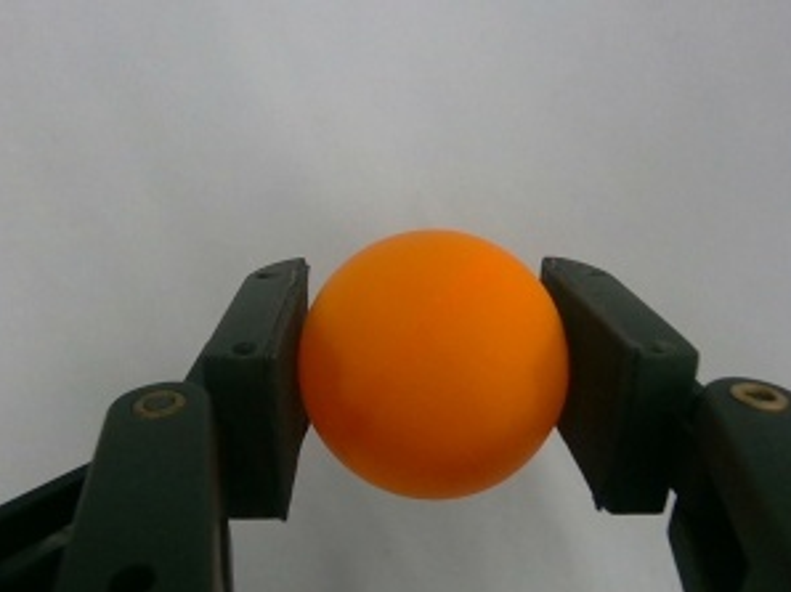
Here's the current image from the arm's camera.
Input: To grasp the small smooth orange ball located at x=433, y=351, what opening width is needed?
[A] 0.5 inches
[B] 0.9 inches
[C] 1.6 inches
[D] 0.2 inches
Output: [C] 1.6 inches
